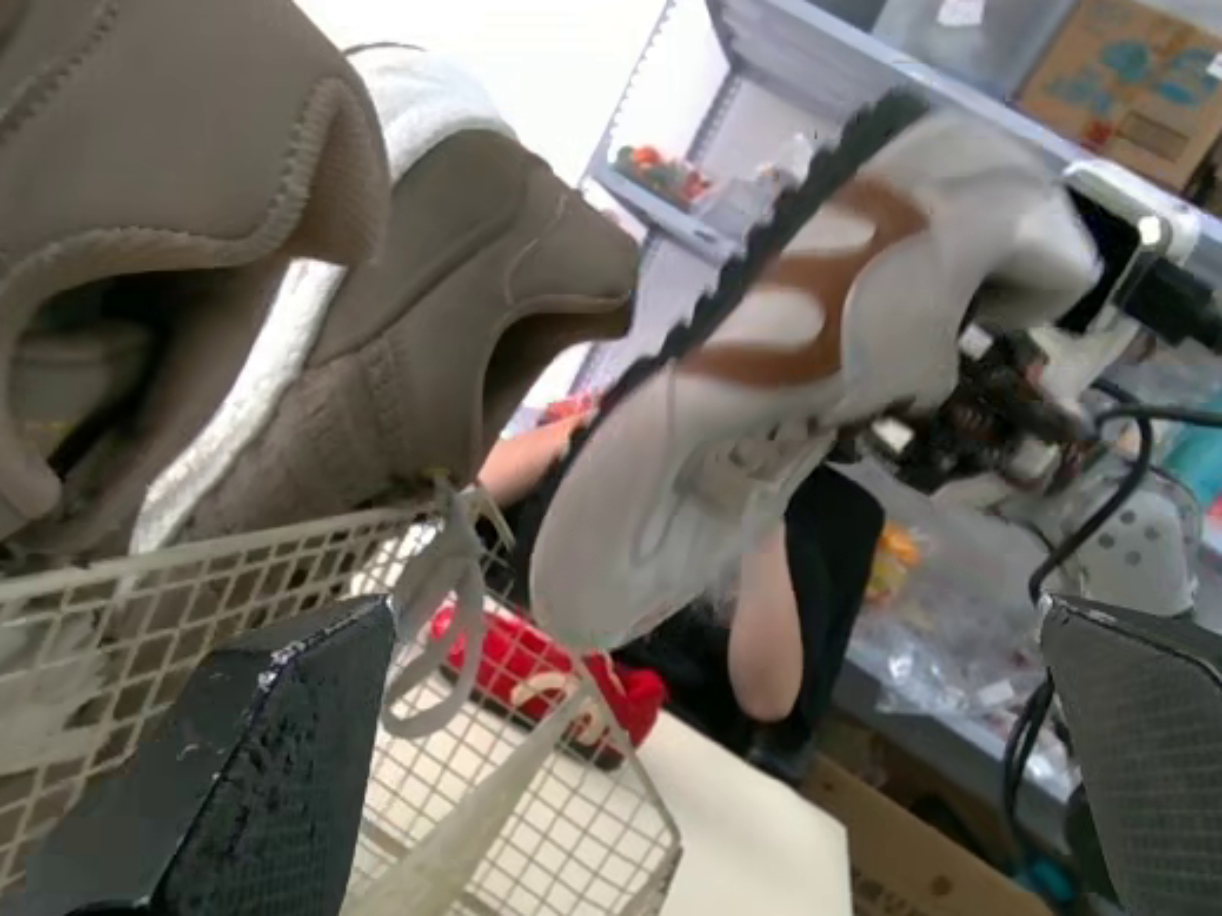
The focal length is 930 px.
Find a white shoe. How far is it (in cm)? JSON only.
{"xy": [924, 224], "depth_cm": 21.1}
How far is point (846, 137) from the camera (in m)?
0.222
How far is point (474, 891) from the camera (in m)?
0.433
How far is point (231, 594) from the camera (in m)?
0.235
